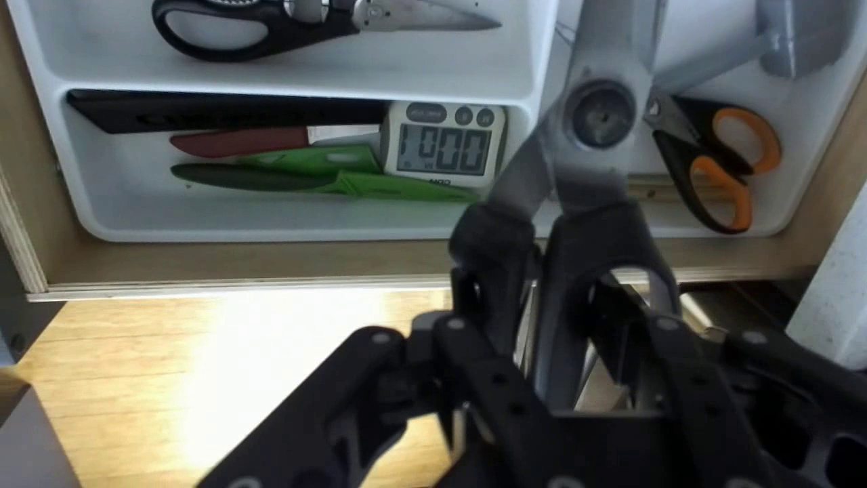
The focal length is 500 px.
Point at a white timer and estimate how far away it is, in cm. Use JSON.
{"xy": [441, 136], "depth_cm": 33.9}
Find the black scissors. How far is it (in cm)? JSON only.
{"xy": [360, 21], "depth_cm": 29.5}
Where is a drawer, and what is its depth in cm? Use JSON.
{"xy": [73, 266], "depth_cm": 29.1}
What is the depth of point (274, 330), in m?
1.37
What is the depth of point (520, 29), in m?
0.32
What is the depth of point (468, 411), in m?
0.10
